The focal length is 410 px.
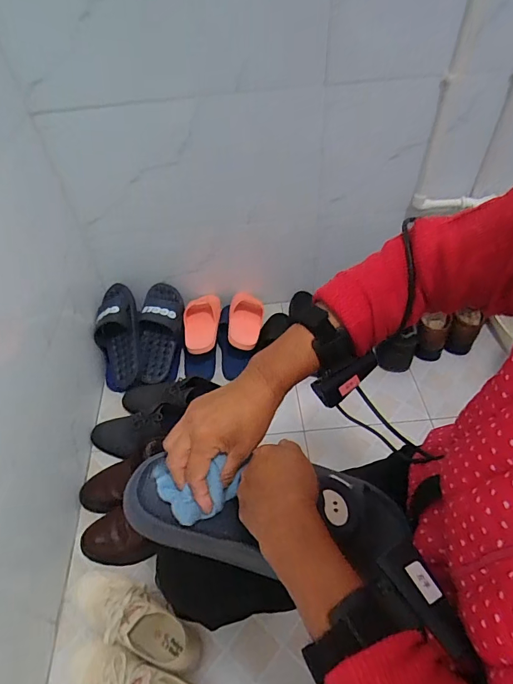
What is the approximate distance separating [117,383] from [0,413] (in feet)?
0.869

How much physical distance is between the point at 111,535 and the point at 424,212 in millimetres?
1042

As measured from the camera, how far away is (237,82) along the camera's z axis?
86.9 cm

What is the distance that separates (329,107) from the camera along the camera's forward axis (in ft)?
3.092

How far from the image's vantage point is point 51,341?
3.267 ft

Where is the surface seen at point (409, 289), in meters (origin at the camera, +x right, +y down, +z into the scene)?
(0.146, -0.050, 0.393)

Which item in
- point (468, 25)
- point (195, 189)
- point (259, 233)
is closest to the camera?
point (468, 25)

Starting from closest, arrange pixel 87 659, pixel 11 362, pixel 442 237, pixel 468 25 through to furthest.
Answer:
pixel 442 237 < pixel 87 659 < pixel 468 25 < pixel 11 362

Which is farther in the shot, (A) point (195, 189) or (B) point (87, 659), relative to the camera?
(A) point (195, 189)

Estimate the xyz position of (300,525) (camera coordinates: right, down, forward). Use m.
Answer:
(0.031, 0.130, 0.293)

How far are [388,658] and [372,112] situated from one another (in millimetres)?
1105

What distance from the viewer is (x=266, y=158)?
1098mm

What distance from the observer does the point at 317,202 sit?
3.716ft

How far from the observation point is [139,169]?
97.5 cm

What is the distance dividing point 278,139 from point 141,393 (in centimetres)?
74.2

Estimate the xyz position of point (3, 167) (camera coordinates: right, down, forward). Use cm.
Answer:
(-55.9, -38.7, 91.2)

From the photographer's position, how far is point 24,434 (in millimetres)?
926

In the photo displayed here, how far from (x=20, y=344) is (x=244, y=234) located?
66.0cm

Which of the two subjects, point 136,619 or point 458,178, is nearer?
point 136,619

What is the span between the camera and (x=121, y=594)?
73.0cm

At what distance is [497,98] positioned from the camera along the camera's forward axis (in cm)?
92.2

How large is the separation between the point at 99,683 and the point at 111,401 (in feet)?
1.908

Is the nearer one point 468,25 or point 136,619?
point 136,619
